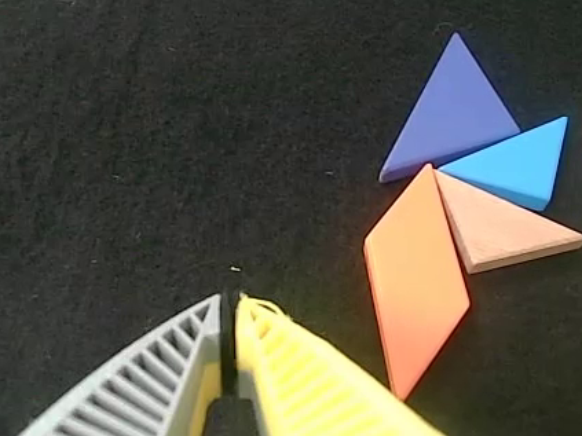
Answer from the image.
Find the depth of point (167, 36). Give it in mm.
approx. 235 mm
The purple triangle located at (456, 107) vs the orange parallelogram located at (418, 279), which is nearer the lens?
the orange parallelogram
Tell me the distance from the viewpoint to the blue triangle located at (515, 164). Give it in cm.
approx. 19.2 cm
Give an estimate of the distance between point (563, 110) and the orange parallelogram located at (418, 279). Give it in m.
approx. 0.083 m
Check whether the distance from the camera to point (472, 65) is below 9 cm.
no
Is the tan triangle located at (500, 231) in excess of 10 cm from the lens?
yes
